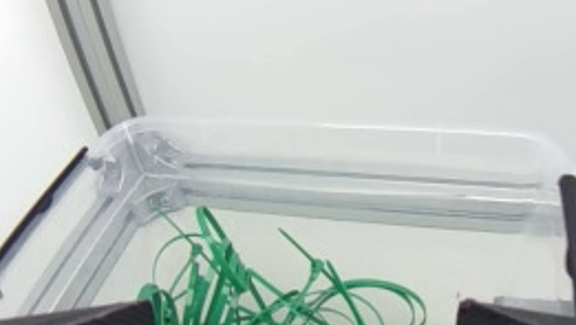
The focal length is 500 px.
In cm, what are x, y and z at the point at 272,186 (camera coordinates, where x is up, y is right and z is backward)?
(-2.3, -1.5, -48.5)

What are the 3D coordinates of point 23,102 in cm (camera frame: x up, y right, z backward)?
(5.4, -23.4, -39.8)

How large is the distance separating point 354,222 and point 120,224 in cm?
23.8

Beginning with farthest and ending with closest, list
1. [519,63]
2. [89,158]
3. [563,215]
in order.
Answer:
[519,63] → [89,158] → [563,215]

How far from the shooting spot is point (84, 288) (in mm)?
434

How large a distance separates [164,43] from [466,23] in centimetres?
27.7

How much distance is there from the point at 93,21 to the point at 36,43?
5.7 cm

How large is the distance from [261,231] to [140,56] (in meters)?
0.21

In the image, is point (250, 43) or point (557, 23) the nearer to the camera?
point (557, 23)

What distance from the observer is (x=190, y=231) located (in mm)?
497

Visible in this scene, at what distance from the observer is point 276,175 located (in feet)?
1.61

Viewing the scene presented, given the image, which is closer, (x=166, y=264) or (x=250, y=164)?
(x=166, y=264)

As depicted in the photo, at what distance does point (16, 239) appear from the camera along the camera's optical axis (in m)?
0.25

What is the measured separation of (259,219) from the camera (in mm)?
495

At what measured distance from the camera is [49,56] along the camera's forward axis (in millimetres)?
424

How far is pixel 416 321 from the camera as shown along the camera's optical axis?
368mm

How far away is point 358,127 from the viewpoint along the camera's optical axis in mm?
278

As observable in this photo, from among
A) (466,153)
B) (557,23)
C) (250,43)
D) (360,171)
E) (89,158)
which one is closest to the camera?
(466,153)

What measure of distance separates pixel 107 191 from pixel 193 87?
143mm

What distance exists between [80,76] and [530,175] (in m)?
0.40

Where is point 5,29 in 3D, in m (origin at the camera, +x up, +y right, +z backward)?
(0.114, -0.240, -0.367)

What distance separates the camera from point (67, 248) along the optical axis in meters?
0.45
